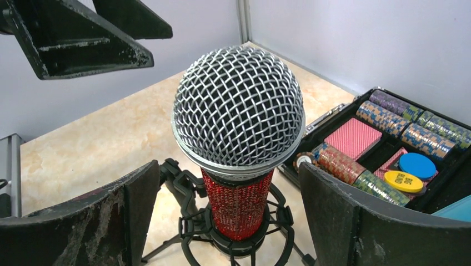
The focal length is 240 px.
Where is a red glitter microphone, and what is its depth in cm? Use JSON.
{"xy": [237, 116], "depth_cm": 8.0}
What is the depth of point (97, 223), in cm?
8.0
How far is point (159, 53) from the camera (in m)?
0.71
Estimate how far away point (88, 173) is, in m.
0.49
